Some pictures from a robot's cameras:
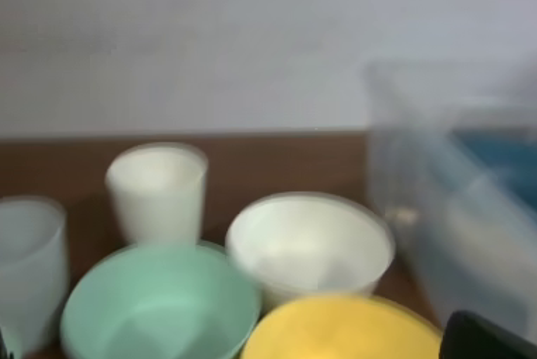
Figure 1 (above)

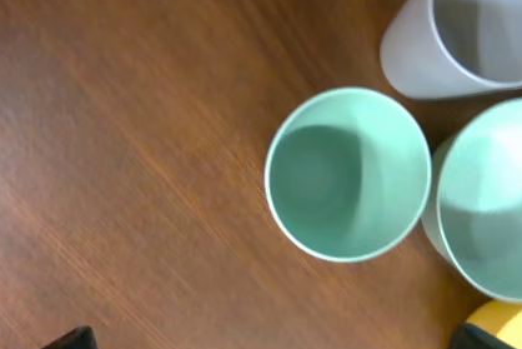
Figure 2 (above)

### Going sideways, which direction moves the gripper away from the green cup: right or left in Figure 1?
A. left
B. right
B.

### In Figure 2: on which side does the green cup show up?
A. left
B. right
B.

